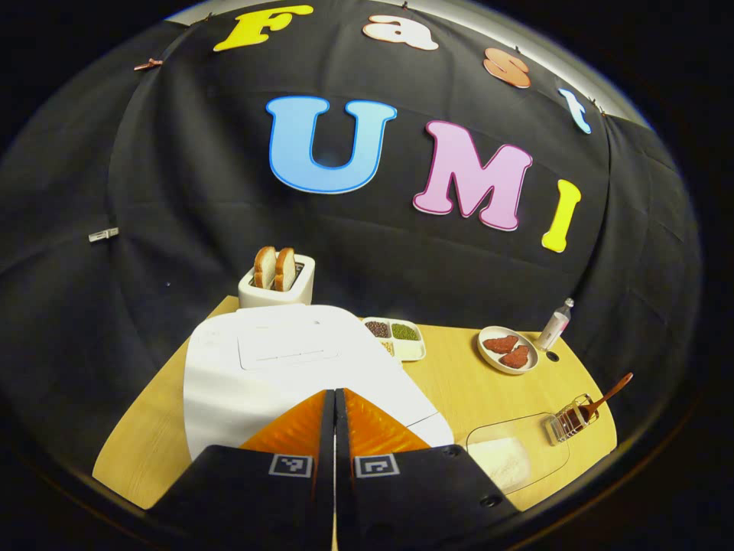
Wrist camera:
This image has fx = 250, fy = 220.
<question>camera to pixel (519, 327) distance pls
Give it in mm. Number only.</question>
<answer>832</answer>
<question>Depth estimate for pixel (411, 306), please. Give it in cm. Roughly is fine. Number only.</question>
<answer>75</answer>
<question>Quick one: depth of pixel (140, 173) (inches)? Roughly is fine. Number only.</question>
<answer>17</answer>
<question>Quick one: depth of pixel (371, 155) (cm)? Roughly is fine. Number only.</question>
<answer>55</answer>
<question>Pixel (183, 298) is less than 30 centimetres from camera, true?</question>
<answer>No.</answer>
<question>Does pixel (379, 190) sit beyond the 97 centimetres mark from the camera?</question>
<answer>No.</answer>
